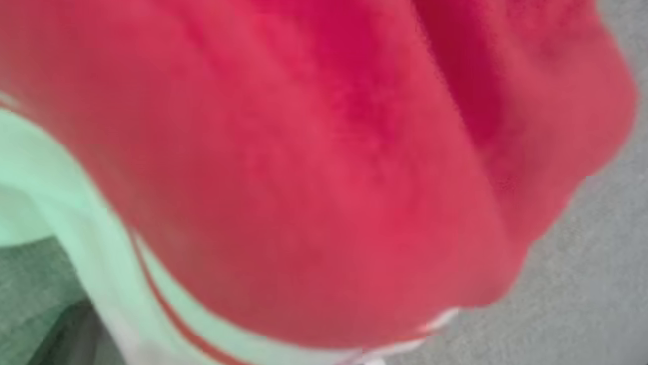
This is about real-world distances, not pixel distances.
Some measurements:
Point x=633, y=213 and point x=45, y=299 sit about 16.6 cm from each other.
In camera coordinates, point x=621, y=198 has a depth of 16.4 cm.
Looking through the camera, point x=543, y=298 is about 15.6 cm away.
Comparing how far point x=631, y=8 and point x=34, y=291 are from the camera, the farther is point x=631, y=8.
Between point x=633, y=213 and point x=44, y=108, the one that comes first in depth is point x=44, y=108.
